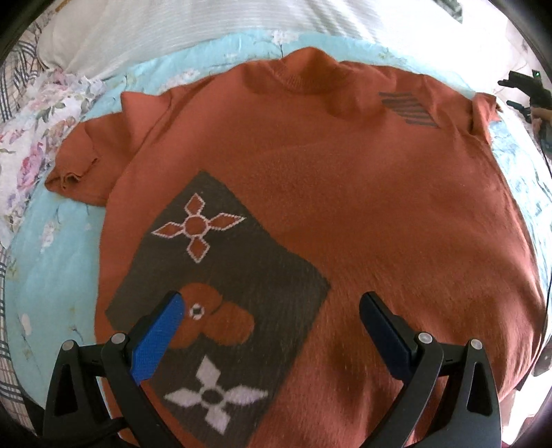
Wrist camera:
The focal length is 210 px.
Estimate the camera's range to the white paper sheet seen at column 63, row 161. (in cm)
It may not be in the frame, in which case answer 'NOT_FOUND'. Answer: NOT_FOUND
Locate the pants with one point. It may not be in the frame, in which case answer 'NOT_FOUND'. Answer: NOT_FOUND
